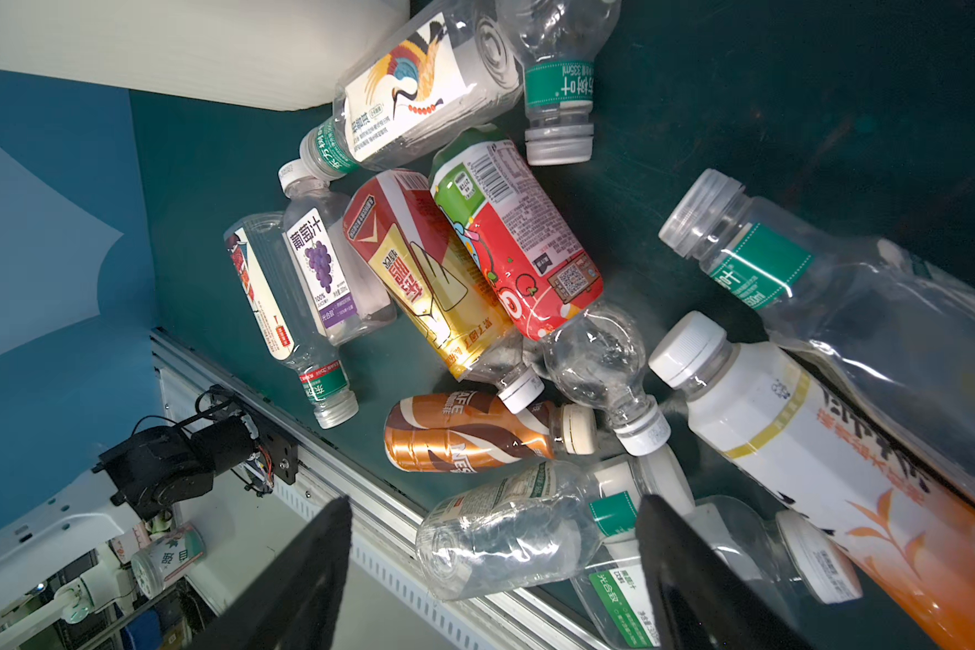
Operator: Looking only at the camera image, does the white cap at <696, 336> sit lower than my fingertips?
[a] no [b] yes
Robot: a
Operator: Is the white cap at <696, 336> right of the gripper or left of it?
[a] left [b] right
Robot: b
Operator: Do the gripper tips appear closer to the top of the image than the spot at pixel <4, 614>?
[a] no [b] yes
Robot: b
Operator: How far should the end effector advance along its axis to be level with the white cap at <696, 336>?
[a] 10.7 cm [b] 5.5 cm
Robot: a
